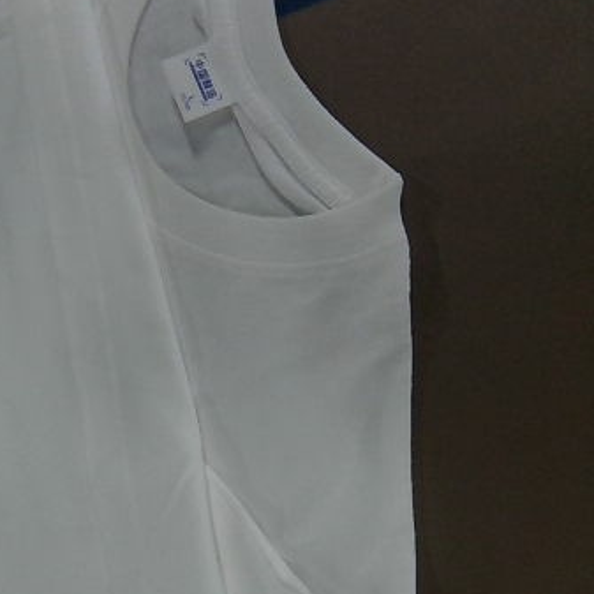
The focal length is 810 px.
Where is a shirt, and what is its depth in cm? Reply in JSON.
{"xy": [66, 341], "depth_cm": 38.1}
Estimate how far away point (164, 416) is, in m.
0.361
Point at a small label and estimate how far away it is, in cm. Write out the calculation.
Position in the image: (200, 94)
Edges: (183, 54), (209, 114)
Apparent span = sqrt((209 - 183)^2 + (114 - 54)^2) = 65 px
Real span: about 3.0 cm
Distance from the camera = focal length * real span / apparent span = 810 * 3.0 / 65 = 37.4 cm
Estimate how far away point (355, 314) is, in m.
0.333
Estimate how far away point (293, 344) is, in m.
0.343
